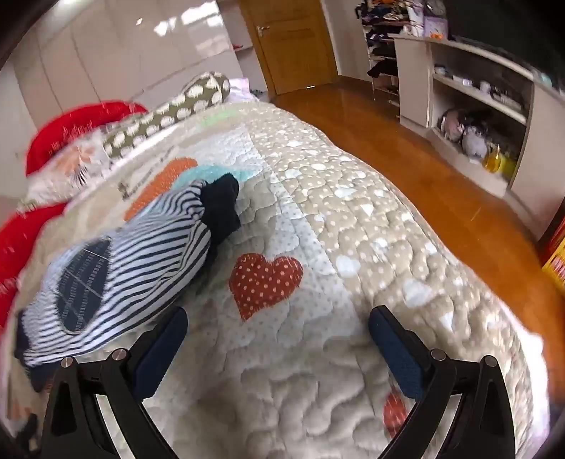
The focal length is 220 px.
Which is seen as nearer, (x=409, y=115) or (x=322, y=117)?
(x=409, y=115)

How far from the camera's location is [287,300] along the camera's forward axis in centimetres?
11.5

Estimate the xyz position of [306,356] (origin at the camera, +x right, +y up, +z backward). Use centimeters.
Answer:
(1.2, -6.1, -9.2)

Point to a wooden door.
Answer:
(292,45)

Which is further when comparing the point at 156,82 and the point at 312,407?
the point at 156,82

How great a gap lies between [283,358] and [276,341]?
1.0cm

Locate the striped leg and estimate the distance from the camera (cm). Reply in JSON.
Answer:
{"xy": [131, 262], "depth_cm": 12.2}

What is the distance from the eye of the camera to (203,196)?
5.87 inches

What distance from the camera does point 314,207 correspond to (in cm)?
15.9

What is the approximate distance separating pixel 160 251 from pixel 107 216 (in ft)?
0.762

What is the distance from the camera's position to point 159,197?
168mm

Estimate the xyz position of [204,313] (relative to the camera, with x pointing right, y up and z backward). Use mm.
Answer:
(-47, -51, -120)

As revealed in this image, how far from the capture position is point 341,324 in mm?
99

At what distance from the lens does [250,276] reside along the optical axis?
0.130 m

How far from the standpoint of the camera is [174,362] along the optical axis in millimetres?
101

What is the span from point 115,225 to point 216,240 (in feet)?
0.648

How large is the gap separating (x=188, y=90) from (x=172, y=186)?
1.340 ft

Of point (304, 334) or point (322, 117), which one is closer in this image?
point (304, 334)

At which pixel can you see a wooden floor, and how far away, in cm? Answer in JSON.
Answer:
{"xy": [406, 148], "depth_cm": 105.8}

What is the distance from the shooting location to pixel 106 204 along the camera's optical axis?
0.956 feet
